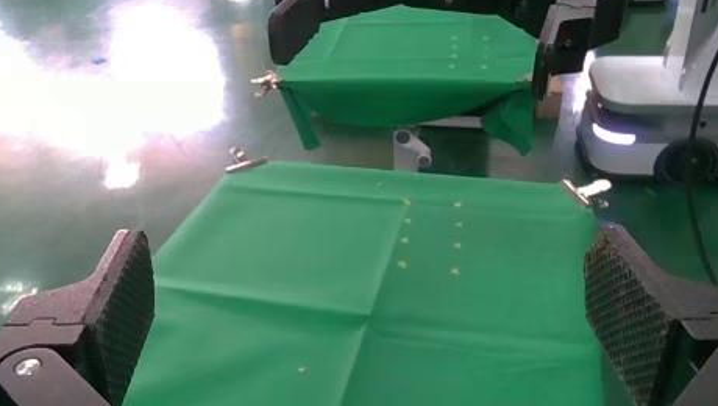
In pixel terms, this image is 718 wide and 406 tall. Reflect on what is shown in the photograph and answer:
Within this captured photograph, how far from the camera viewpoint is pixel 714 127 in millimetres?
2016

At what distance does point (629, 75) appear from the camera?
2.33 meters

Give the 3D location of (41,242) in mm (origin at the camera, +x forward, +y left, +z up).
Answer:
(2096, 1007, -126)

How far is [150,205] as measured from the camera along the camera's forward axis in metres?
2.27

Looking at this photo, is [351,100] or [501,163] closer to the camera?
[351,100]

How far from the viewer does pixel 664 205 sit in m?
2.09

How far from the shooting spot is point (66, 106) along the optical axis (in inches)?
115.27

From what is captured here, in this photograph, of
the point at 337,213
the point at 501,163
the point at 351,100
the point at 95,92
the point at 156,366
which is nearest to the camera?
the point at 156,366

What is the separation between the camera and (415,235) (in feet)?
3.19

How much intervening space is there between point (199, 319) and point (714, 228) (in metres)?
1.59

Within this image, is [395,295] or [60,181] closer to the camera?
[395,295]

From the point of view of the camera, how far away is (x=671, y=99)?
7.009 feet

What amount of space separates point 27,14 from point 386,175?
3698mm

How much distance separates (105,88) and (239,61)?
2.192ft

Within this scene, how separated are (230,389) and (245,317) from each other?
4.51 inches

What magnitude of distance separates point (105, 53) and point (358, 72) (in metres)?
2.42

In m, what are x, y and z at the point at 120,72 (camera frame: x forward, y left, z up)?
(3.245, 1.156, 0.632)

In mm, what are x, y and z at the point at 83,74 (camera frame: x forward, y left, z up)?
(3217, 1331, 621)

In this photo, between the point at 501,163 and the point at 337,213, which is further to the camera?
the point at 501,163

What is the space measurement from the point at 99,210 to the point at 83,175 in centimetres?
26.7

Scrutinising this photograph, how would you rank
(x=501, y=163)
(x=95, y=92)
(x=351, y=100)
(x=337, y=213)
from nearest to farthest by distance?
(x=337, y=213), (x=351, y=100), (x=501, y=163), (x=95, y=92)

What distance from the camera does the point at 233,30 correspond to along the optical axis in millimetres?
3773

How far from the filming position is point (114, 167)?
2.48 metres
